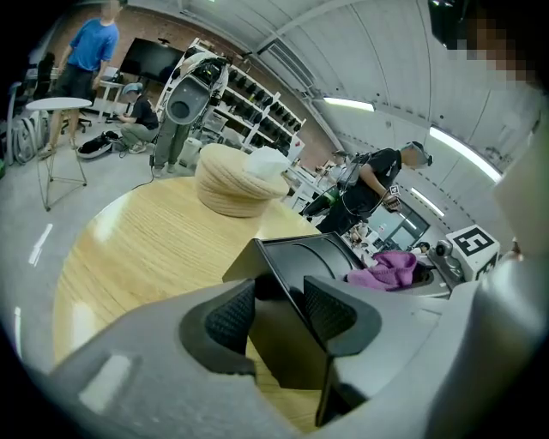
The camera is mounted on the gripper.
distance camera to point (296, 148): 3.52 meters
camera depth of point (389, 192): 0.77 meters
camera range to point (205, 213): 0.21 meters
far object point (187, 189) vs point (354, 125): Point (354, 125)
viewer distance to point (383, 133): 2.41 meters
